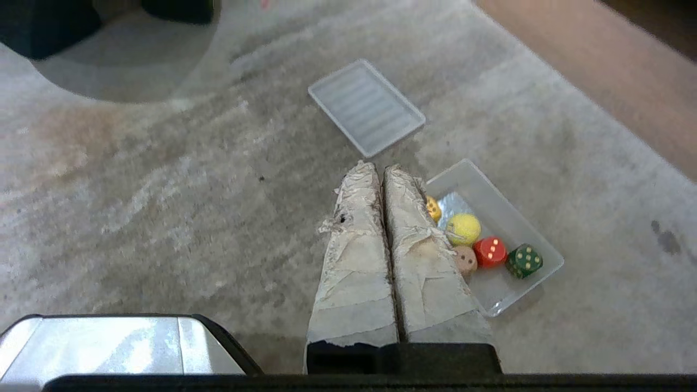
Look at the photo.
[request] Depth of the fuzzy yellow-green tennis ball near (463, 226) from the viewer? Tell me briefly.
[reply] Somewhere near 0.672 meters.
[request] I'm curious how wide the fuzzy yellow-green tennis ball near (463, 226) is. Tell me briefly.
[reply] 0.064 meters
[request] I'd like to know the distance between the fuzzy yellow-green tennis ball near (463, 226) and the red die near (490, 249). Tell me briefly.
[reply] roughly 0.063 meters
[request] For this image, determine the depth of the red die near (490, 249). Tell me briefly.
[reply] I'd say 0.653 meters.
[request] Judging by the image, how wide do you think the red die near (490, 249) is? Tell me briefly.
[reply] The red die near (490, 249): about 0.057 meters.
